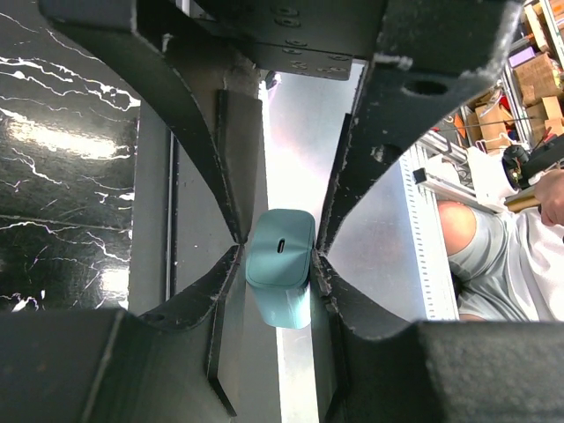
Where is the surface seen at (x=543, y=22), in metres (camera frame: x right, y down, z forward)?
(2.507, -1.854, 3.286)

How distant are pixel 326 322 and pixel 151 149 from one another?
0.325 m

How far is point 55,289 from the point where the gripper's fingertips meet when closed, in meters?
0.221

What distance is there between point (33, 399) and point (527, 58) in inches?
173.30

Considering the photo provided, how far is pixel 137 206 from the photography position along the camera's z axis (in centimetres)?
33.4

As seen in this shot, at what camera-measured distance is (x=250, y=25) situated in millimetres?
87

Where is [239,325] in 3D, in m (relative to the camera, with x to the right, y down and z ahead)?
(-0.015, 0.037, 0.113)

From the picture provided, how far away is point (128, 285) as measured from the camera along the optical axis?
1.008 ft

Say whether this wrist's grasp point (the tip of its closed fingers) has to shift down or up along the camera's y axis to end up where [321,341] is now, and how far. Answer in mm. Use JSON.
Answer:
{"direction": "down", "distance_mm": 17}

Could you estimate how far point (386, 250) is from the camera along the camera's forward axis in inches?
22.67

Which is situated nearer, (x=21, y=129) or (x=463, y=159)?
(x=21, y=129)

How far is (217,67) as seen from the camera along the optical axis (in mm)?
97

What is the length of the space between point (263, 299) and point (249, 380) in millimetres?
248

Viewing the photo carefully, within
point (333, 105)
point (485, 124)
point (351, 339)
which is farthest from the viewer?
point (485, 124)

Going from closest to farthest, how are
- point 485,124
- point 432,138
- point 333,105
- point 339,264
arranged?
1. point 339,264
2. point 333,105
3. point 432,138
4. point 485,124

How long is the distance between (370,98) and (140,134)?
0.336 m

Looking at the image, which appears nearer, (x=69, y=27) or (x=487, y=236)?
(x=69, y=27)

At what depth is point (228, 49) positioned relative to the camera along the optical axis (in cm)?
10.4

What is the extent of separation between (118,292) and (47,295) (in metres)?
0.053

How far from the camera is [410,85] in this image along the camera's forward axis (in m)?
0.062

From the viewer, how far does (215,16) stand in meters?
0.085

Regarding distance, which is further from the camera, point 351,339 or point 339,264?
point 339,264

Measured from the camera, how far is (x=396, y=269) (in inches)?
22.86

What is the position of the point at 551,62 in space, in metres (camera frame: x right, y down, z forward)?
(2.514, -1.433, 3.193)

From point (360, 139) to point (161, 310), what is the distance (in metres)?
0.065

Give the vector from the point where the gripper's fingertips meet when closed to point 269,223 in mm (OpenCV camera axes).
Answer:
(-5, -15, 10)

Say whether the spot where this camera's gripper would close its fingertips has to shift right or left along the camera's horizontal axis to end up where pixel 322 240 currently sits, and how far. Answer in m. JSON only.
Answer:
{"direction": "right", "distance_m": 0.018}
